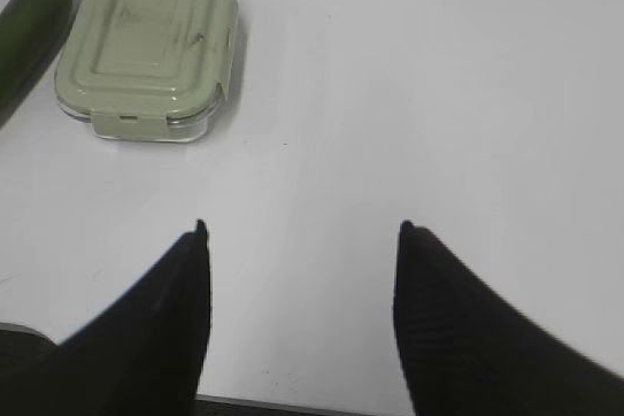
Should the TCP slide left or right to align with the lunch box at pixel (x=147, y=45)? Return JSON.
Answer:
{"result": "left"}
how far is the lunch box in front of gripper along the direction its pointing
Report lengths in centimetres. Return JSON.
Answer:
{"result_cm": 26.1}
